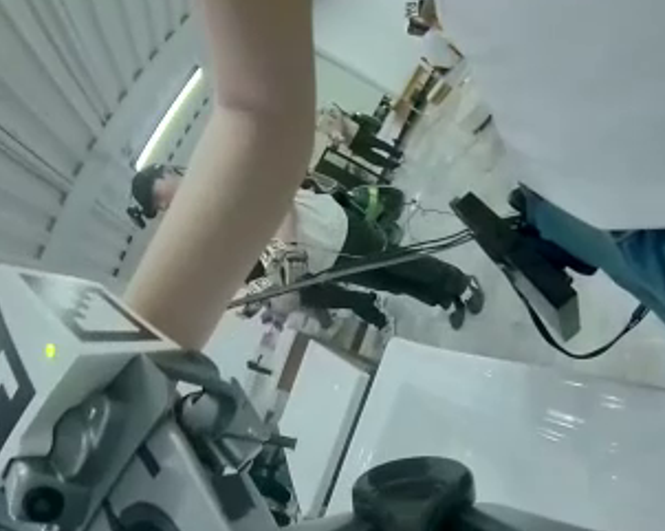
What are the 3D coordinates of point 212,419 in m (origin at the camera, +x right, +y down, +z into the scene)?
(-0.065, 0.075, 0.159)

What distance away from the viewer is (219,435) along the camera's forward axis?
165 mm

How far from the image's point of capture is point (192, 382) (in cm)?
14.7

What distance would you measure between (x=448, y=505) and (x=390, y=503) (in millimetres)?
16

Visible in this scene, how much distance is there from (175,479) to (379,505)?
78mm

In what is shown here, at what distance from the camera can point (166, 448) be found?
0.360 ft

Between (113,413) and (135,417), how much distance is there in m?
0.01

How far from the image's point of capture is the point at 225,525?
95 mm

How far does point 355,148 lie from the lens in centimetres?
401.8

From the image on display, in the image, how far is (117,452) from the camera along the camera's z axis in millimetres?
110

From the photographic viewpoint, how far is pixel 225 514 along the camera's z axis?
0.327 feet

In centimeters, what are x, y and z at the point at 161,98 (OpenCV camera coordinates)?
(-162.9, -160.9, 307.6)

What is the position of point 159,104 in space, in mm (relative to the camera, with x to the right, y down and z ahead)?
(-1658, -1558, 3104)

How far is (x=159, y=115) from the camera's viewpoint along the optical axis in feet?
10.43

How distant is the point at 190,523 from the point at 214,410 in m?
0.07

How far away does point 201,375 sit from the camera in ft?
0.49
